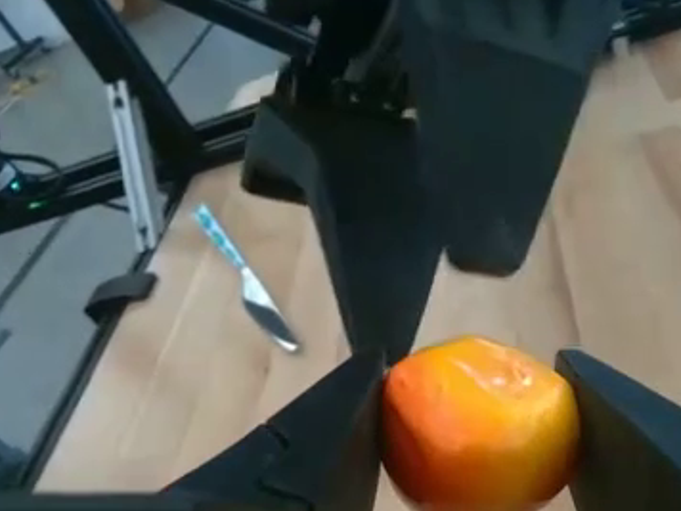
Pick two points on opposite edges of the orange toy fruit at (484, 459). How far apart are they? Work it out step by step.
Physical size ~ 2.7 cm
Opposite edges: (396, 486), (578, 432)
Apparent size = sqrt((578 - 396)**2 + (486 - 432)**2) = 190 px
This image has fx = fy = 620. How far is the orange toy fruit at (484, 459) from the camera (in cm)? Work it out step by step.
Distance = focal length * physical size / apparent size = 620 * 2.7 / 190 = 8.8 cm
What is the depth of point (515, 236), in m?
0.095
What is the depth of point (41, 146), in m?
3.411
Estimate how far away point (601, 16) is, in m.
0.105
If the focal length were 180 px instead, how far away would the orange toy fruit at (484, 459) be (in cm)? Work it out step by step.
Distance = focal length * physical size / apparent size = 180 * 2.7 / 190 = 2.6 cm
